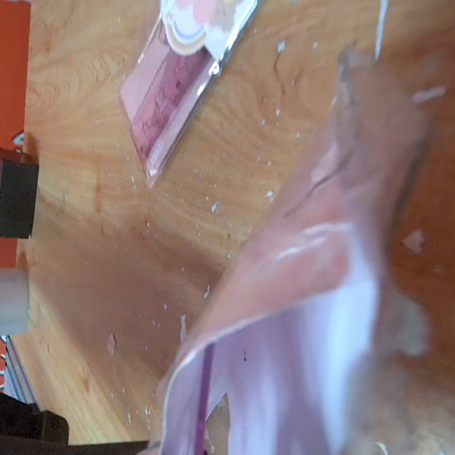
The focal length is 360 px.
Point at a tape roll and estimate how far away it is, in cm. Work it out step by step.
Pixel: (5, 300)
Opposite edges: (7, 268), (7, 336)
Apparent size = 336 - 268 = 68 px
Physical size ≈ 9.5 cm
Distance = focal length * physical size / apparent size = 360 * 9.5 / 68 = 50.3 cm
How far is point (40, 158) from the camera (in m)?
0.479
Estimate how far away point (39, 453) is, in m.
0.134
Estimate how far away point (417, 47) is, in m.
0.116
